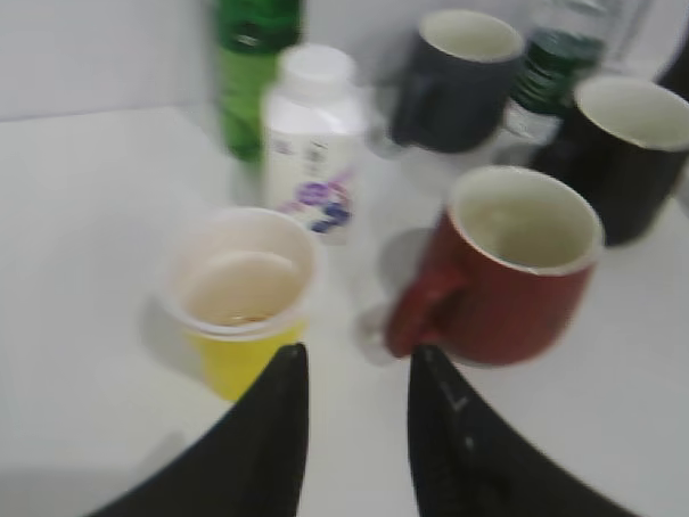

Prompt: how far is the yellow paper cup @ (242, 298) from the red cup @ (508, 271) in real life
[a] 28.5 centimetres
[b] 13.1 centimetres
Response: b

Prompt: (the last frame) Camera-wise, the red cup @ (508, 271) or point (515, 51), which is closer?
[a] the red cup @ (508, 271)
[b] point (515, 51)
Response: a

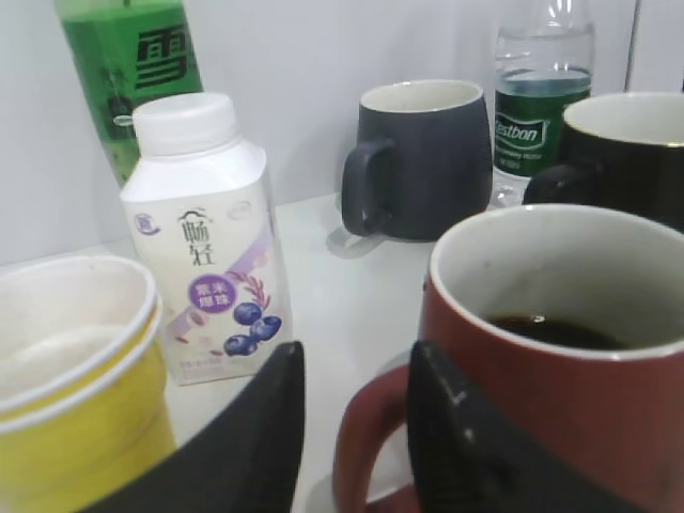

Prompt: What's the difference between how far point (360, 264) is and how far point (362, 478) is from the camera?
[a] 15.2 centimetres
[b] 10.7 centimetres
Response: a

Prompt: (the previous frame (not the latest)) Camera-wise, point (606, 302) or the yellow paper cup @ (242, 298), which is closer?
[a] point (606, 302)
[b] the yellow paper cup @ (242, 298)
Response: b

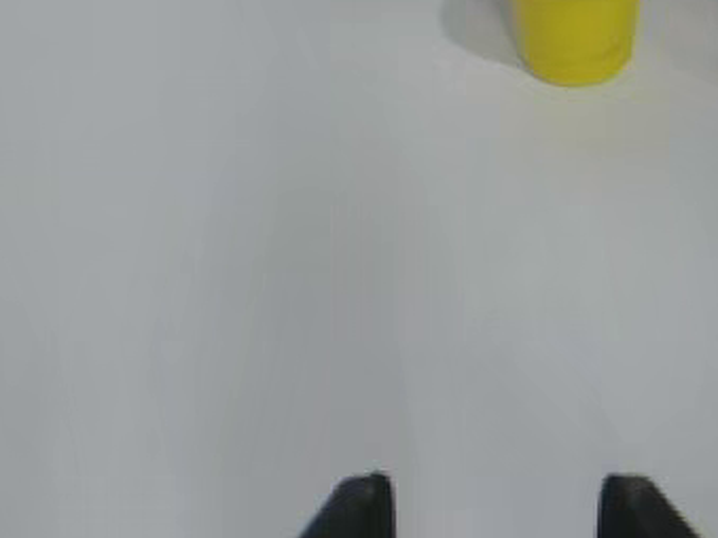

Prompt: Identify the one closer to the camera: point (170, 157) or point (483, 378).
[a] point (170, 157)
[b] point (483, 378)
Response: b

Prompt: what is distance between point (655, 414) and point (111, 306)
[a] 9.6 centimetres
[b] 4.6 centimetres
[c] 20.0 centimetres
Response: c

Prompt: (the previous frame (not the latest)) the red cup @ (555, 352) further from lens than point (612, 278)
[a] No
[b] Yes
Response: a

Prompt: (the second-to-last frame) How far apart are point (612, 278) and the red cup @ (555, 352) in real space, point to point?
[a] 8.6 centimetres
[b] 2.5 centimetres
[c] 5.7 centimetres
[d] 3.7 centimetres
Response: c

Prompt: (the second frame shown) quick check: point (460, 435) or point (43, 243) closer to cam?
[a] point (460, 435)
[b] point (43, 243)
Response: a

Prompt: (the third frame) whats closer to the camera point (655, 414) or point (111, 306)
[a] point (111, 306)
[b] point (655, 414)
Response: b

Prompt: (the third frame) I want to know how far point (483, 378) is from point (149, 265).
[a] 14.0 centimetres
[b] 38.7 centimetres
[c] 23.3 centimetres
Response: a

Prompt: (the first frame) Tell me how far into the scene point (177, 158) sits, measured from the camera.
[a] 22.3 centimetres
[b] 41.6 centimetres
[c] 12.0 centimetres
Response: b

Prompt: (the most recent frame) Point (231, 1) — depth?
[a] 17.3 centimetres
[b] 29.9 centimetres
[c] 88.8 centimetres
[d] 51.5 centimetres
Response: d

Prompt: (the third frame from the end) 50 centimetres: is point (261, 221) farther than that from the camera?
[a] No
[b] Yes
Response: a

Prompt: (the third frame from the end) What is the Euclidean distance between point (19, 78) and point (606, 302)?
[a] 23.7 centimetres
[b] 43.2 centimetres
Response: b

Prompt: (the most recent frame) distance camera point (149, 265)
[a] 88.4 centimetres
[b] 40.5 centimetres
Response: b

